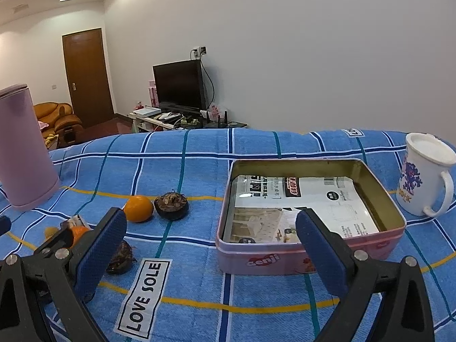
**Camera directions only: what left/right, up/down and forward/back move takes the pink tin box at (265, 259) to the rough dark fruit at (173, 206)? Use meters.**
Left 0.097m, up 0.025m, forward 0.096m

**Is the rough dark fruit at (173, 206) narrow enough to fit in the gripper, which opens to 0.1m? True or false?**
True

